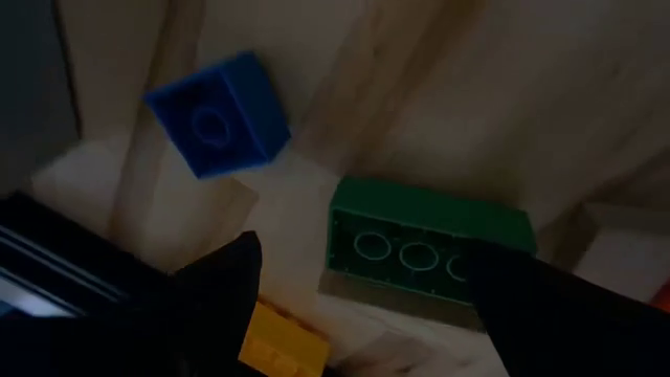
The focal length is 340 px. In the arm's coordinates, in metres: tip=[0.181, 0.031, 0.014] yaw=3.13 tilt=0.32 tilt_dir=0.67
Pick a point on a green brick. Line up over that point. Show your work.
Green brick: pixel (403, 228)
Spot straight below the gripper: (372, 236)
Offset right in the image: about 0.010 m
Offset up in the image: about 0.002 m
Image right, in the arm's axes = (cos(yaw), sin(yaw)) = (cos(3.13), sin(3.13)) = (-1.000, 0.012)
Image up, in the arm's axes = (-sin(yaw), cos(yaw)) = (-0.012, -1.000)
Move = offset right * image right + offset up * image up = 0.010 * (-1.000, 0.012) + 0.002 * (-0.012, -1.000) = (-0.010, -0.002) m
Goal = tip + move = (0.181, 0.031) + (-0.010, -0.002) = (0.171, 0.029) m
Length of the move = sqrt((-0.010)^2 + (-0.002)^2) = 0.010 m
Lined up already (within 0.02 m)? 0.010 < 0.02, so yes
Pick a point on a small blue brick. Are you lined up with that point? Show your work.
Small blue brick: pixel (217, 109)
Spot straight below the gripper: (372, 236)
Offset right in the image: about -0.048 m
Offset up in the image: about 0.041 m
Image right, in the arm's axes = (cos(yaw), sin(yaw)) = (cos(3.13), sin(3.13)) = (-1.000, 0.012)
Image up, in the arm's axes = (-sin(yaw), cos(yaw)) = (-0.012, -1.000)
Move = offset right * image right + offset up * image up = -0.048 * (-1.000, 0.012) + 0.041 * (-0.012, -1.000) = (0.048, -0.042) m
Goal = tip + move = (0.181, 0.031) + (0.048, -0.042) = (0.229, -0.011) m
Length of the move = sqrt(0.048^2 + (-0.042)^2) = 0.064 m
Lined up (within 0.02 m)? 0.064 >= 0.02, so no
